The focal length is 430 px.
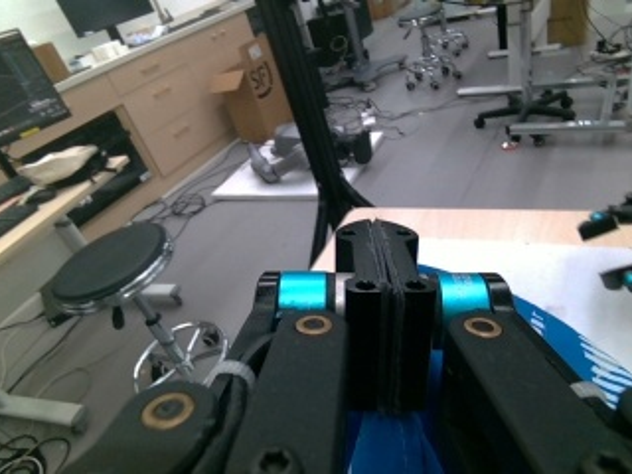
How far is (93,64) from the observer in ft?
8.209

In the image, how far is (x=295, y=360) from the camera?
0.063 m

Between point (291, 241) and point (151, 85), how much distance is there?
59.93 inches

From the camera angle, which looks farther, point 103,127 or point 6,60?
point 103,127

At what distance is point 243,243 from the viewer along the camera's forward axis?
81.66 inches

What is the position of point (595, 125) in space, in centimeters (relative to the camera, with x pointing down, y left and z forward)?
(-51.1, -127.9, 190.1)

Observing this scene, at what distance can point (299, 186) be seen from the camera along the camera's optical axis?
2315 mm

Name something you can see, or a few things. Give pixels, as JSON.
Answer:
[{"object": "cap", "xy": [567, 346]}]

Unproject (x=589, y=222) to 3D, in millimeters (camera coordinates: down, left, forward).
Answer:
(-17, -317, 482)

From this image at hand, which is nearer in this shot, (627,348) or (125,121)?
(627,348)

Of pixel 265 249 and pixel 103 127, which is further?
pixel 103 127

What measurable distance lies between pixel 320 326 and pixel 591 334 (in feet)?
1.676

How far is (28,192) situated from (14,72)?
1.432 feet

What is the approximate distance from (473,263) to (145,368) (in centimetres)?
118.3

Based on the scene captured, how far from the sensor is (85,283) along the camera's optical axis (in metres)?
1.056

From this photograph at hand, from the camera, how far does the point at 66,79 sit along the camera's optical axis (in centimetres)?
232.3

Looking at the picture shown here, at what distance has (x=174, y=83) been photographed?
9.298 ft

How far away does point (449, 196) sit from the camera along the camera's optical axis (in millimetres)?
1889
